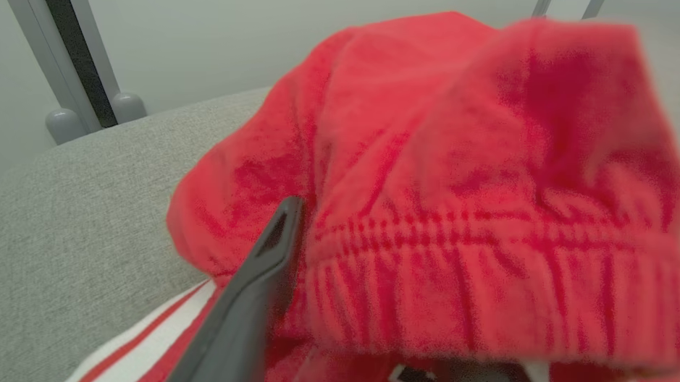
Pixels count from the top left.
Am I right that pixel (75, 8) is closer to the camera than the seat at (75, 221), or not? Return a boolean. false
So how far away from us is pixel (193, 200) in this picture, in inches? 5.0 in from the camera.
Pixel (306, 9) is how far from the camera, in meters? Roughly 0.554 m from the viewpoint.
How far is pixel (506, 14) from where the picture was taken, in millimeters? The camera is 845 mm from pixel (506, 14).
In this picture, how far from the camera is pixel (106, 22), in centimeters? I'd estimate 42.1 cm.
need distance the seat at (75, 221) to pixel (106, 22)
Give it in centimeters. Roughly 32.3 cm in a straight line.
